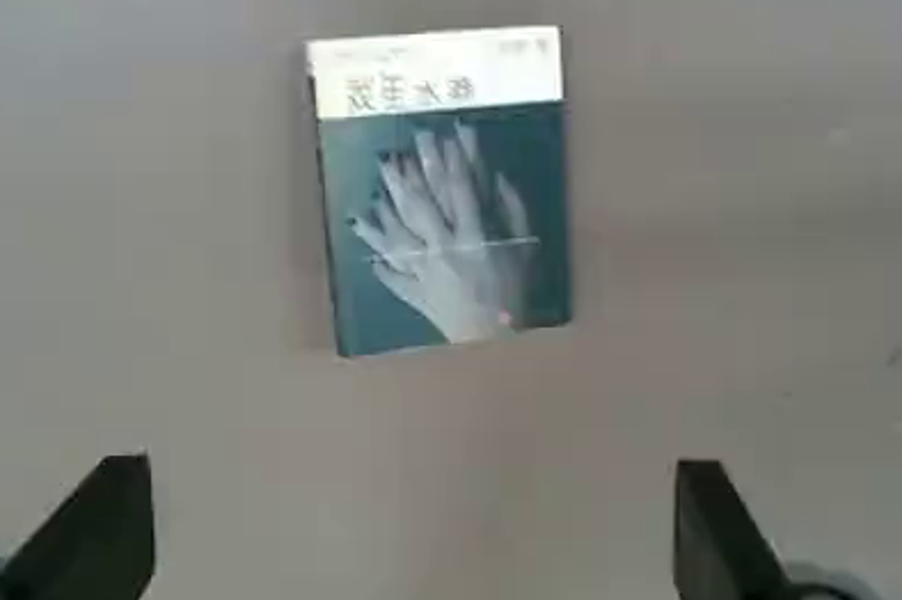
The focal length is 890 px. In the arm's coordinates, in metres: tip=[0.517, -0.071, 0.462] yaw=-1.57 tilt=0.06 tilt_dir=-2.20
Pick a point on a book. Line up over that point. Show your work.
Book: pixel (440, 124)
Where the gripper would land: (433, 154)
Gap right in the picture ≈ 0.005 m
Gap up in the picture ≈ 0.020 m
Picture right, in the arm's axes = (cos(yaw), sin(yaw)) = (cos(-1.57), sin(-1.57)) = (0.001, -1.000)
Picture up, in the arm's axes = (-sin(yaw), cos(yaw)) = (1.000, 0.001)
Move = gap right × picture right + gap up × picture up = 0.005 × (0.001, -1.000) + 0.020 × (1.000, 0.001) = (0.020, -0.005) m
Goal = tip + move = (0.517, -0.071) + (0.020, -0.005) = (0.537, -0.076) m
Distance to move = √(0.020² + (-0.005)²) = 0.021 m
Already lined up (within 0.02 m)? 0.021 ≥ 0.02, so no
